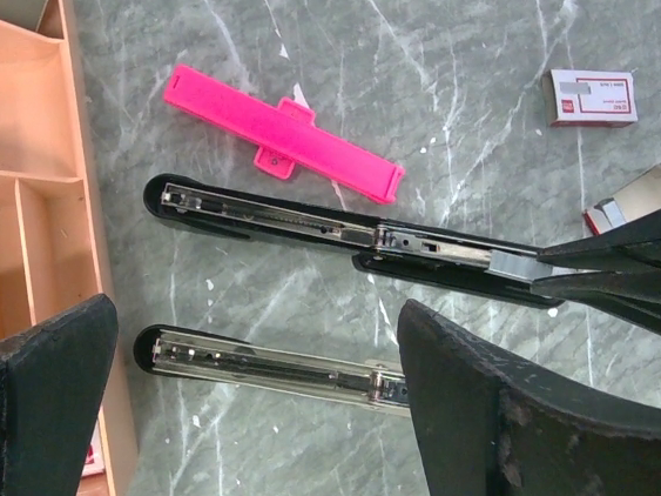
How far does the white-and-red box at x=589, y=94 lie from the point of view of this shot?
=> The depth is 36.8 centimetres.
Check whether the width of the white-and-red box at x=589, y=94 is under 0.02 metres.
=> No
